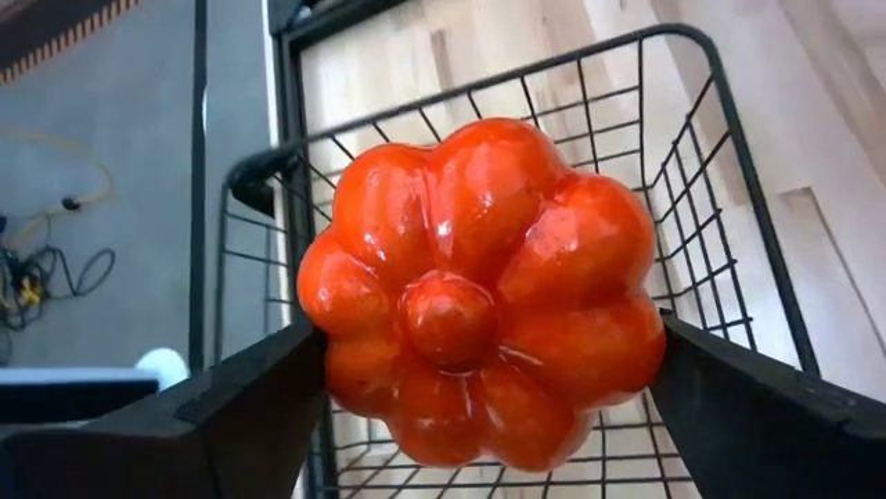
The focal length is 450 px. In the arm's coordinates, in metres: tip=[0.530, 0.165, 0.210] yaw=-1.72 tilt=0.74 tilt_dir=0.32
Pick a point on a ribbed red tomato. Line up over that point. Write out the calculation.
Ribbed red tomato: at (478, 284)
Where the gripper would land: (488, 332)
Gap right in the picture: about 0.006 m (measured in the arm's xy plane; from this camera angle, the point appears left of the landing spot)
Gap up in the picture: about 0.006 m
Picture right, in the arm's axes = (cos(yaw), sin(yaw)) = (cos(-1.72), sin(-1.72)) = (-0.149, -0.989)
Picture up, in the arm's axes = (-sin(yaw), cos(yaw)) = (0.989, -0.149)
Move = gap right * picture right + gap up * picture up = 0.006 * (-0.149, -0.989) + 0.006 * (0.989, -0.149) = (0.005, -0.007) m
New position = tip + move = (0.530, 0.165) + (0.005, -0.007) = (0.535, 0.158) m
Length of the move = sqrt(0.005^2 + (-0.007)^2) = 0.009 m
Lined up already (within 0.02 m)? 0.009 < 0.02, so yes
